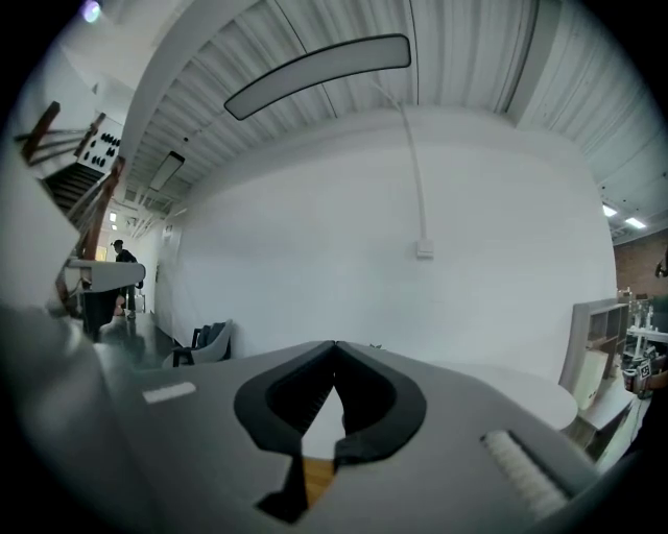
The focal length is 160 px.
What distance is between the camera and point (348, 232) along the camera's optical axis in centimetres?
90.8

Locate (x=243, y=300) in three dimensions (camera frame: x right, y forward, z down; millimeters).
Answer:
(-721, 1117, 292)

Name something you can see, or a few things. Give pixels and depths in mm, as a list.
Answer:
- plain white wall (418, 198): 795 mm

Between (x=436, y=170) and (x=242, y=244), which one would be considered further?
(x=242, y=244)

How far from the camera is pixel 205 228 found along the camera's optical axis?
151.7 cm

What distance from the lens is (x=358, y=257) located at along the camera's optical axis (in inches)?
34.02

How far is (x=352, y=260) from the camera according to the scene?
2.864ft

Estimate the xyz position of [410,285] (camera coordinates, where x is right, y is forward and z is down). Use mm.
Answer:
(381, 750, 109)

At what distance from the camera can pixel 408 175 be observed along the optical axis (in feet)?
2.718

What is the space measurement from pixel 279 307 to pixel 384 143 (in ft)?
4.392

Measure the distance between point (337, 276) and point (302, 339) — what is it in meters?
0.449

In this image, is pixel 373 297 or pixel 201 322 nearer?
pixel 373 297

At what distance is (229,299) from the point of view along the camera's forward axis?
1.183 m

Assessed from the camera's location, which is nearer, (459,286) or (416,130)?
(459,286)

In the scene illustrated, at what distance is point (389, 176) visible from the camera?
86.8 cm

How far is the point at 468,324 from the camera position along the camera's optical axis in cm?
62.0

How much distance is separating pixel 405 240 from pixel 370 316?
44.5 centimetres

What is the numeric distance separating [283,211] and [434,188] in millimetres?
1017
